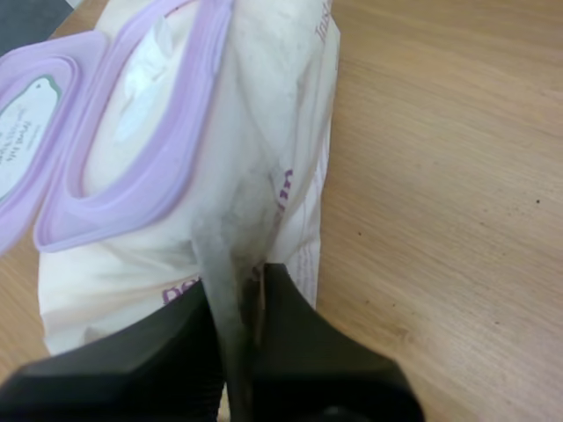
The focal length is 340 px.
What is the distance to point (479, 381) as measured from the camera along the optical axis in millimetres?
132

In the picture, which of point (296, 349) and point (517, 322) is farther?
point (517, 322)

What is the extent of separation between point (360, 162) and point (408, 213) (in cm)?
3.6

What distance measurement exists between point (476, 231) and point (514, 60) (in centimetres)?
9.6

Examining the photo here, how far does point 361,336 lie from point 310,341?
0.290ft

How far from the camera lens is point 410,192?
0.17m

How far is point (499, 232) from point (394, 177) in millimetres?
52

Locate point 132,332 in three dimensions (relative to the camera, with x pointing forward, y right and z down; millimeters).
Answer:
(73, -33, 26)

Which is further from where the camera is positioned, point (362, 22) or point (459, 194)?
point (362, 22)

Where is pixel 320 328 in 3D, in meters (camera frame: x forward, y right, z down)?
(0.077, 0.007, 0.027)

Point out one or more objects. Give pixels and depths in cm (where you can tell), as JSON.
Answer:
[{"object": "lid", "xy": [27, 149]}, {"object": "bench", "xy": [439, 219], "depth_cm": 15.7}, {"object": "white wipe", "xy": [140, 80]}]

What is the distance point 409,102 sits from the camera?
18.1 cm

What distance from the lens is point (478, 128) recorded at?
0.17 meters

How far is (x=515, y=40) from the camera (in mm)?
179

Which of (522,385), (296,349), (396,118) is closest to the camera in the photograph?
(296,349)

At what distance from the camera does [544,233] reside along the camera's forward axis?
0.475ft

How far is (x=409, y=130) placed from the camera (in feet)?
0.58

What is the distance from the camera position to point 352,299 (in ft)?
0.51
